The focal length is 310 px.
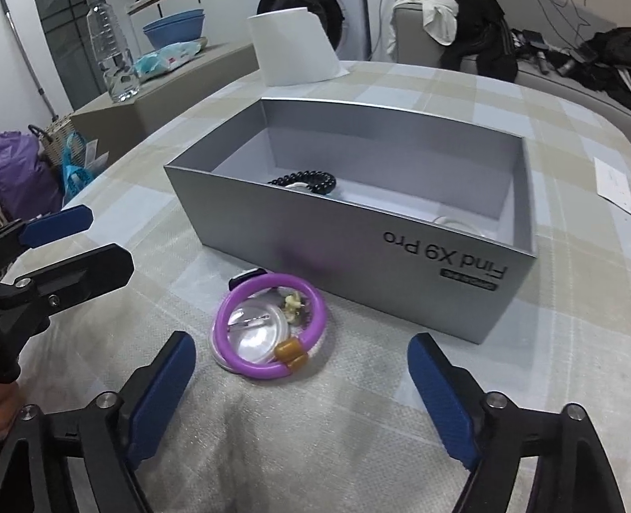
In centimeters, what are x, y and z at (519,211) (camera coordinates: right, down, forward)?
(9.4, -2.0, 11.9)

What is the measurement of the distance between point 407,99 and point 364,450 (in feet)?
1.209

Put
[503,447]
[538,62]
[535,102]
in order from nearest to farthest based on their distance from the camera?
[503,447] < [535,102] < [538,62]

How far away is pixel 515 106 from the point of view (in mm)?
317

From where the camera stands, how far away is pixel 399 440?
0.357ft

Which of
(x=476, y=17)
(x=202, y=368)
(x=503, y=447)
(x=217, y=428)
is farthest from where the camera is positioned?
(x=476, y=17)

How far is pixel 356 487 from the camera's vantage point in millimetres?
97

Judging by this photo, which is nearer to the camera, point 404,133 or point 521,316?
point 521,316

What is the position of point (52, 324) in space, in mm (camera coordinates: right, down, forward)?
(-194, 52, 163)

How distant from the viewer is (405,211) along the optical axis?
197 mm

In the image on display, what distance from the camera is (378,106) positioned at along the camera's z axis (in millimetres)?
171

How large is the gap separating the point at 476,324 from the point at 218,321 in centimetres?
11.9

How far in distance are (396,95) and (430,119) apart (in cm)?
22.6

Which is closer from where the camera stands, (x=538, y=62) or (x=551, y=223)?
(x=551, y=223)

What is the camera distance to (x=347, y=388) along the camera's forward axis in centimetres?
12.7

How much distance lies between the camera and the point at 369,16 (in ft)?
3.432

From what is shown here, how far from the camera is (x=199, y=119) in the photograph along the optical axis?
36.6 centimetres

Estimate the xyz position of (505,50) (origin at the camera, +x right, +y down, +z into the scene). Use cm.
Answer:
(74.1, -78.2, 81.9)

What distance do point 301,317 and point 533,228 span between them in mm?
114

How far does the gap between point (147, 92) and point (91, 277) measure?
43.4 cm

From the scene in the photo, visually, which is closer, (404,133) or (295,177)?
(404,133)

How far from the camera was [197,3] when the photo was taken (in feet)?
4.156

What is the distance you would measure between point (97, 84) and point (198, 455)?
2458mm
